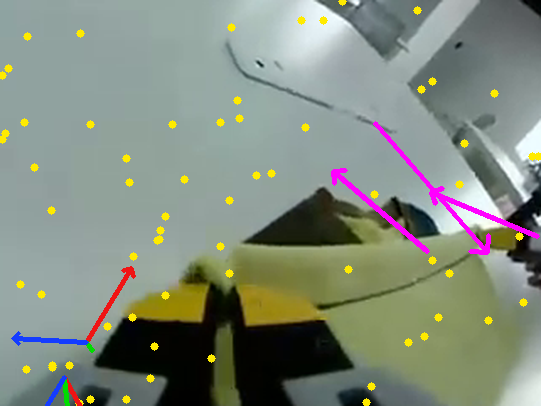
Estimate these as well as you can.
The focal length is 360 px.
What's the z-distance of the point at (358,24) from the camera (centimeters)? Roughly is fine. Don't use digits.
two hundred sixty-one centimetres

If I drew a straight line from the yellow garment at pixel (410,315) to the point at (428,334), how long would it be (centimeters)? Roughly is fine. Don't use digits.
two centimetres

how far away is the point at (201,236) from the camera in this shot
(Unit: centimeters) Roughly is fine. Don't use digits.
sixteen centimetres

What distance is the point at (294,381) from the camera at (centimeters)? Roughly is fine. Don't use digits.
seven centimetres

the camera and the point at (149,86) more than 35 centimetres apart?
no

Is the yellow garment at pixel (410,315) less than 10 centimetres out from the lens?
no

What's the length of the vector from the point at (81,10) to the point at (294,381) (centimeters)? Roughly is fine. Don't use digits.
twenty-six centimetres

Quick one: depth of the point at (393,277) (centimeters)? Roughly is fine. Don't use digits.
twenty-three centimetres

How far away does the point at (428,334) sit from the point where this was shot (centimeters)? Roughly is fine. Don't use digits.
twenty-one centimetres

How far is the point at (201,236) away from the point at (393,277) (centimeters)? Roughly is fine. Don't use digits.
fourteen centimetres

